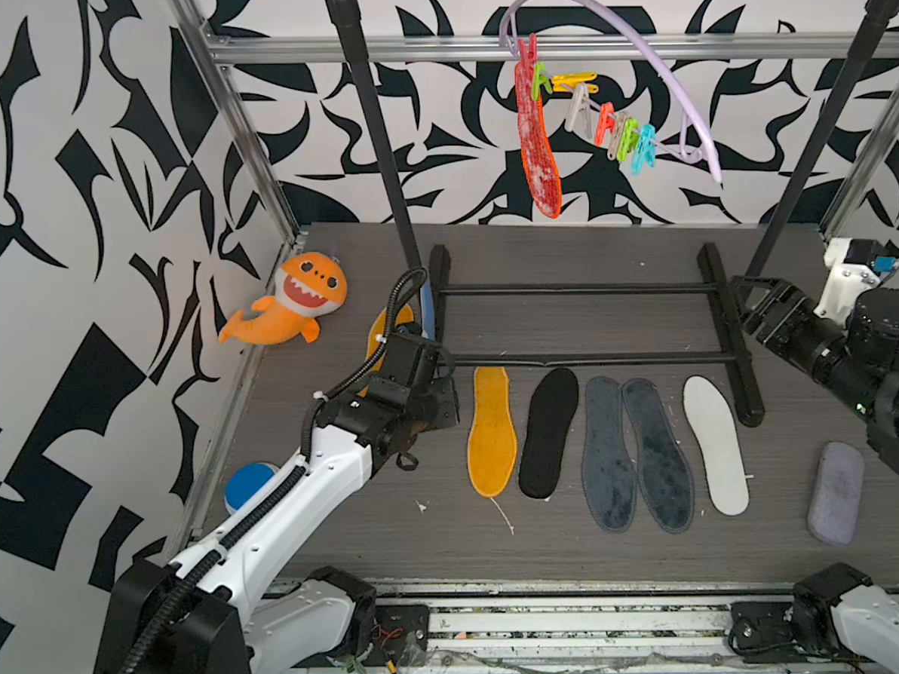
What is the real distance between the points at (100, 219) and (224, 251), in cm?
29.5
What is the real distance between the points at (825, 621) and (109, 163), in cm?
105.0
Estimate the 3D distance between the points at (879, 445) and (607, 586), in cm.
48.0
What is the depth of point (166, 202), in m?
0.874
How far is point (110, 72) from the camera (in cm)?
75.6
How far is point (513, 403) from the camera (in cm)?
97.9
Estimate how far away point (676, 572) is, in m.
0.812
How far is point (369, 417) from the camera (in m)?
0.585
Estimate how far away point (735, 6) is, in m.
0.913
